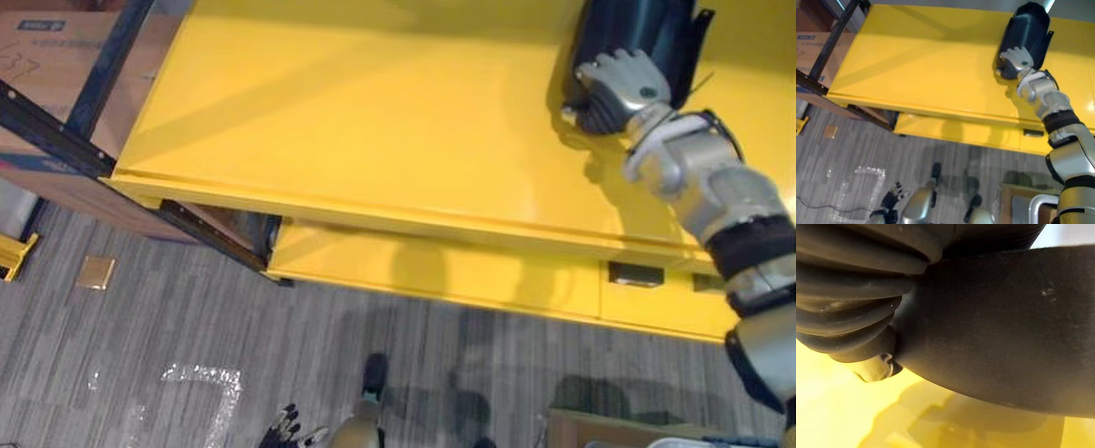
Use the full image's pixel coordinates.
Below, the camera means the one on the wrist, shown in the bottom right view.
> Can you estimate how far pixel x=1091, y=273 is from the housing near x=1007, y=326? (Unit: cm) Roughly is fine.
It comes to 3 cm.
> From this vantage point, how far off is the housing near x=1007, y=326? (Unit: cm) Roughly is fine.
Its depth is about 7 cm.
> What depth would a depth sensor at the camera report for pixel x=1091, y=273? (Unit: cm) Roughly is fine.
Somewhere near 5 cm.
